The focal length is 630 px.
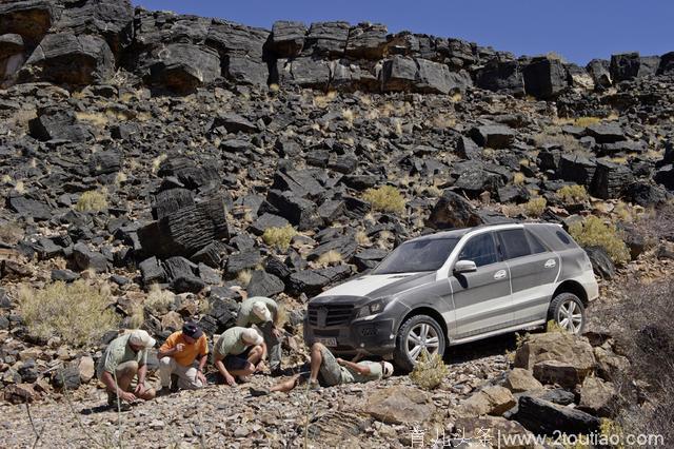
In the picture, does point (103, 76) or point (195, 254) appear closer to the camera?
point (195, 254)

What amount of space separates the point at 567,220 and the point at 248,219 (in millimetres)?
9503

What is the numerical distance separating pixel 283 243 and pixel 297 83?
2223cm

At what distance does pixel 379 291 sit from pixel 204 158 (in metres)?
17.2

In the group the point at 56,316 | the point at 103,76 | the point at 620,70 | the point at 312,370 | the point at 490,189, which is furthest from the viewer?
the point at 620,70

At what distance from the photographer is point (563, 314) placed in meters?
9.62

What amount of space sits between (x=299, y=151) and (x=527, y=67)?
21945 millimetres

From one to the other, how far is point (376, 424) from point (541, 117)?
3461 centimetres

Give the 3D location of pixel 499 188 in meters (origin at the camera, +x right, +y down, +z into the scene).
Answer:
(5.98, -1.34, 23.11)

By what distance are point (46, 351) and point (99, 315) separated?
127 centimetres

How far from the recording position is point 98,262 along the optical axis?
595 inches

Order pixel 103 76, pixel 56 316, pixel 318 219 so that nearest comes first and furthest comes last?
pixel 56 316, pixel 318 219, pixel 103 76

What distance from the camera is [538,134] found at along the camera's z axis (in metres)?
32.9

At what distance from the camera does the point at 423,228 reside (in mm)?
19250

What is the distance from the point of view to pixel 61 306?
1199 centimetres

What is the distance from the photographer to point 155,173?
23.4 m

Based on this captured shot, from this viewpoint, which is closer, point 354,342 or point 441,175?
point 354,342

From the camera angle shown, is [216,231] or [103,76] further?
[103,76]

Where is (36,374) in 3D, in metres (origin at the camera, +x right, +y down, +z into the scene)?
(-4.79, 2.39, 10.02)

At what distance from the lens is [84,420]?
7488 millimetres

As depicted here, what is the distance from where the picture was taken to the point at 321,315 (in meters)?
8.94

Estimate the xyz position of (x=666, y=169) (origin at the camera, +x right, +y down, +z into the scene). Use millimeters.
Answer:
(13143, -2208, 25094)

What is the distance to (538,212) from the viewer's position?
20844 mm
